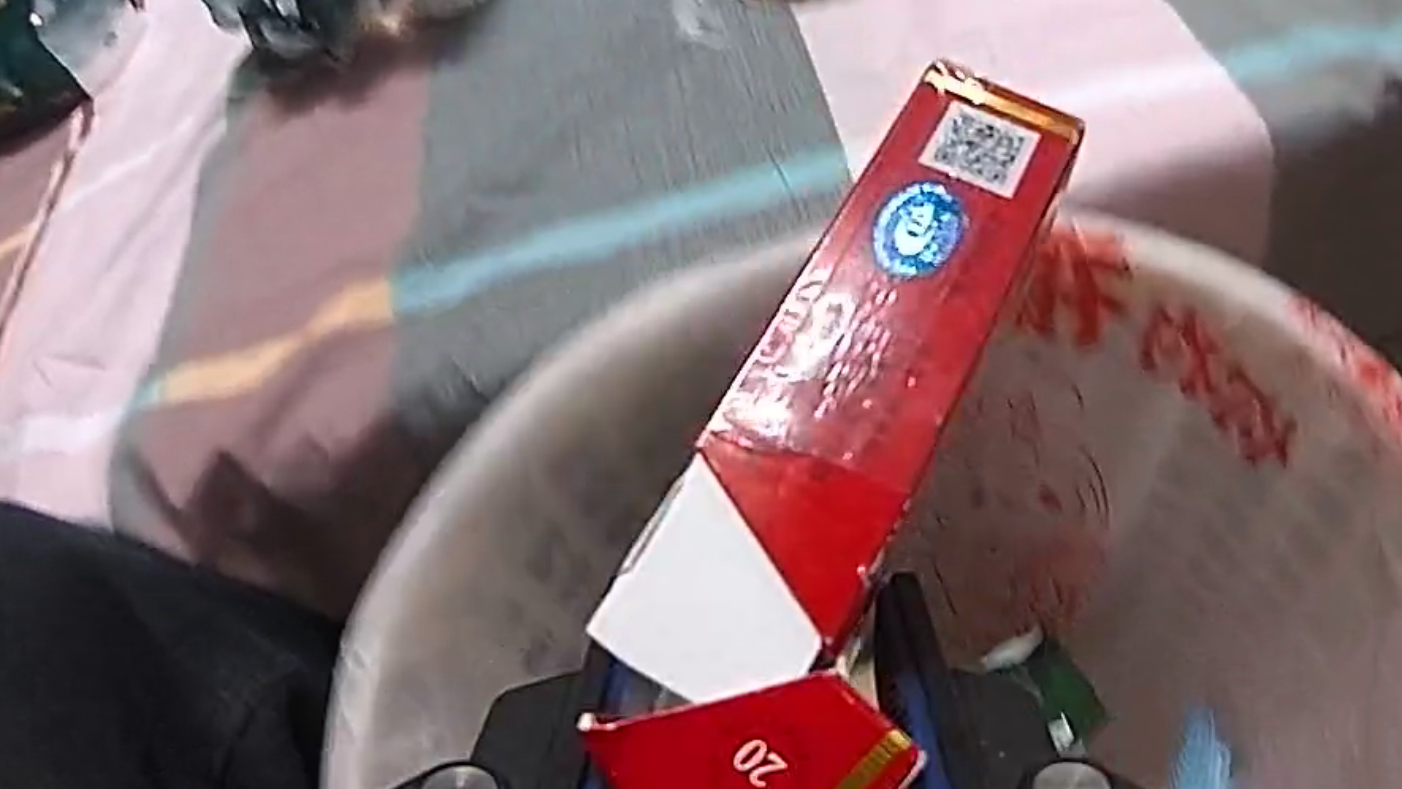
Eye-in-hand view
Is the red carton at [753, 572] too wide for gripper fingers that max out at 1cm? Yes.
Relative to the white trash bin at [1176, 471], is the green bag at [5, 86] up or down in the image? Up.
Versus the red carton at [753, 572], is the white trash bin at [1176, 471] further right or further left in the image? Right.
To land on the green bag at [5, 86], should the red carton at [753, 572] move up or down on screen? Up.
Tell me: is the green bag at [5, 86] closer to or farther from the camera than the white trash bin at [1176, 471]? Farther.
